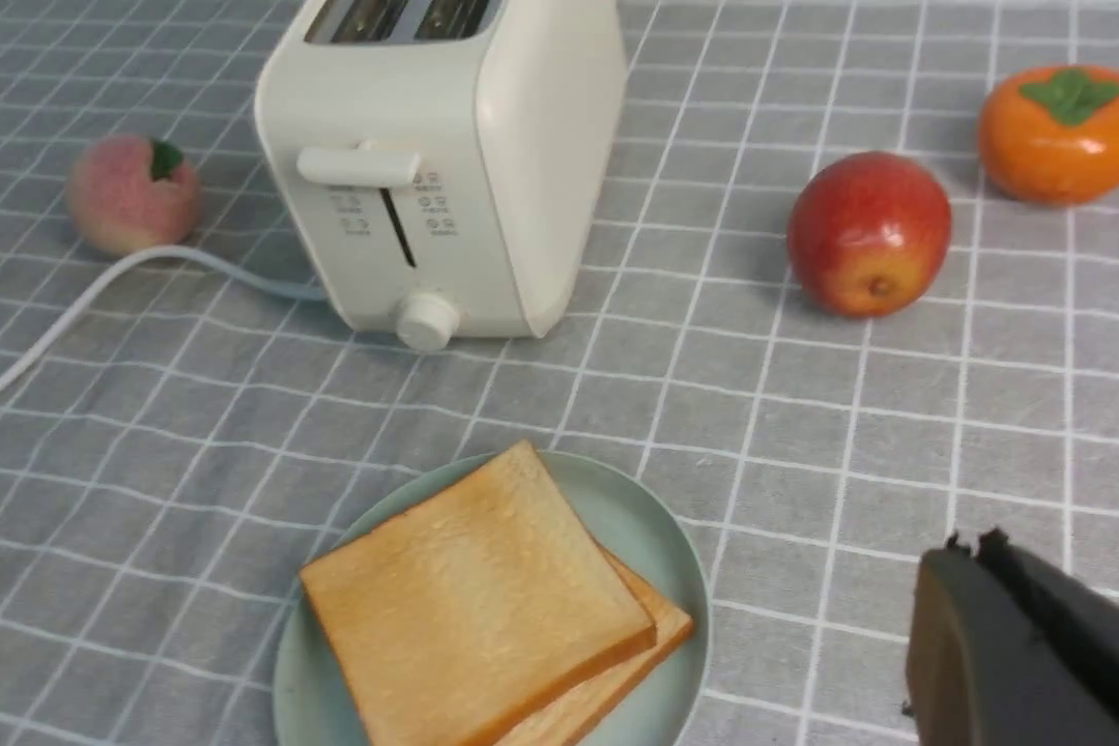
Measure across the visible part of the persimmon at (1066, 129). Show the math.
Actual size ≈ 7.4 cm
Edge pixels: (1064, 65), (1069, 204)
Apparent size = sqrt((1069 - 1064)^2 + (204 - 65)^2) = 139 px
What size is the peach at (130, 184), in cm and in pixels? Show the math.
Actual size ≈ 7.2 cm
Edge pixels: (119, 133), (145, 247)
Apparent size = sqrt((145 - 119)^2 + (247 - 133)^2) = 117 px
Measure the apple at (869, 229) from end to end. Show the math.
Actual size ≈ 8.2 cm
Edge pixels: (849, 316), (887, 153)
Apparent size = sqrt((887 - 849)^2 + (316 - 153)^2) = 167 px
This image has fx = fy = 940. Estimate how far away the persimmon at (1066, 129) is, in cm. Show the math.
Distance from the camera = focal length * actual size / apparent size = 940 * 7.4 / 139 = 50.0 cm
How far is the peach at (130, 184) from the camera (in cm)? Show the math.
Distance from the camera = focal length * actual size / apparent size = 940 * 7.2 / 117 = 57.8 cm
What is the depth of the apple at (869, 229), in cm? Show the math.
Distance from the camera = focal length * actual size / apparent size = 940 * 8.2 / 167 = 46.2 cm
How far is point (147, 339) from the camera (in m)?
0.576
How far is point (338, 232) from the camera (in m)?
0.452
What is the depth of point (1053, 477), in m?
0.428
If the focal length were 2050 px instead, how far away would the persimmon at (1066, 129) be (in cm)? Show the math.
Distance from the camera = focal length * actual size / apparent size = 2050 * 7.4 / 139 = 109.1 cm
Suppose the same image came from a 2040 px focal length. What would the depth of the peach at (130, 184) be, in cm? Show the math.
Distance from the camera = focal length * actual size / apparent size = 2040 * 7.2 / 117 = 125.5 cm
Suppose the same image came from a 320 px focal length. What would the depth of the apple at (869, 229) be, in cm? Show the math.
Distance from the camera = focal length * actual size / apparent size = 320 * 8.2 / 167 = 15.7 cm
